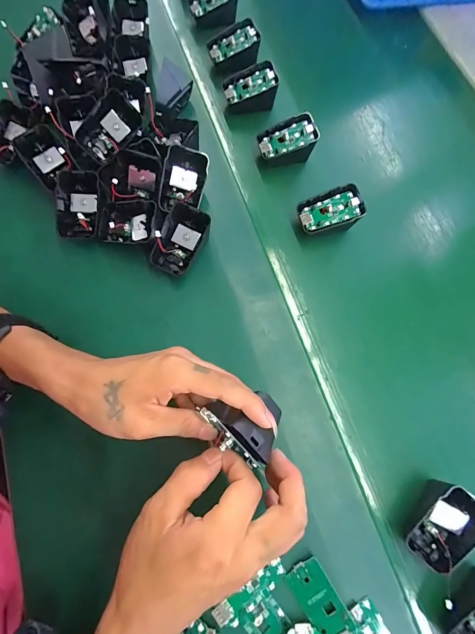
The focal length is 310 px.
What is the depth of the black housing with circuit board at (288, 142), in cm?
38.1
